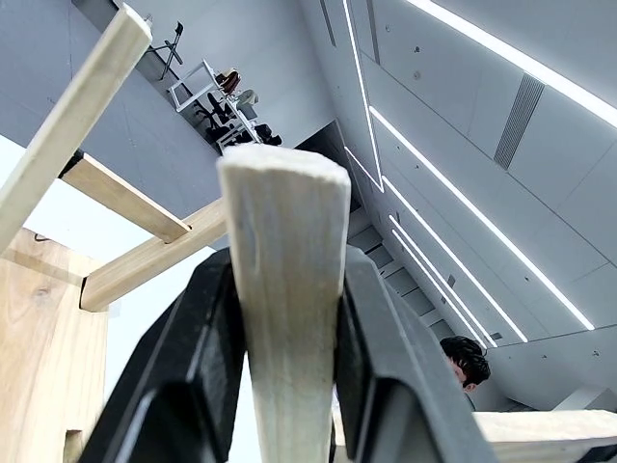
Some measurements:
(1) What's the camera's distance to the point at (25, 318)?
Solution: Approx. 229 mm.
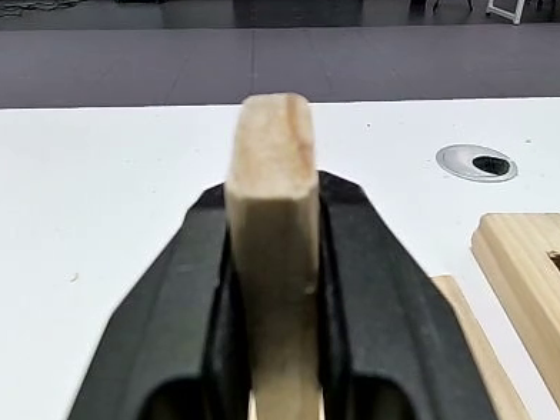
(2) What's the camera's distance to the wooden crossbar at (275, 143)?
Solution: Approx. 61 mm.
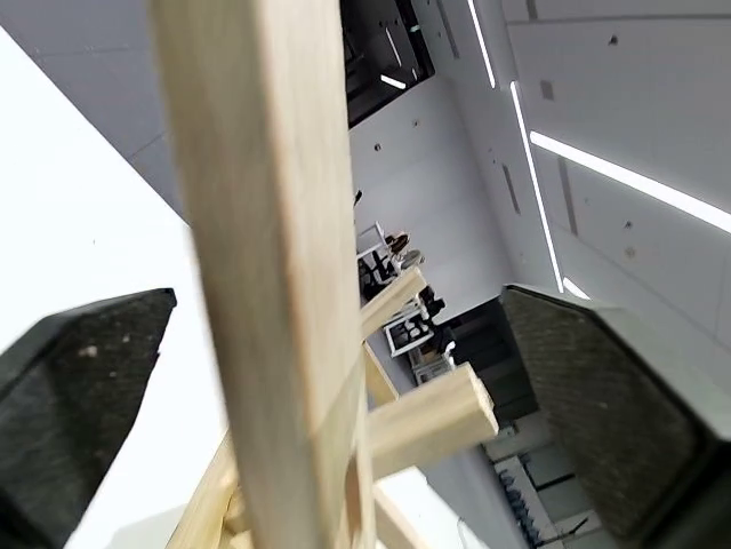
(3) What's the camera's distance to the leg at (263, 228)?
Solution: Approx. 46 mm.
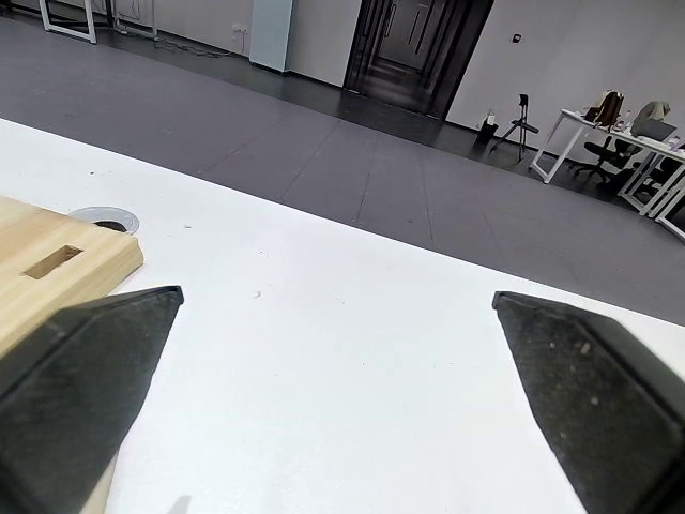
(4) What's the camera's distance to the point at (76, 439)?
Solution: Approx. 72 mm.
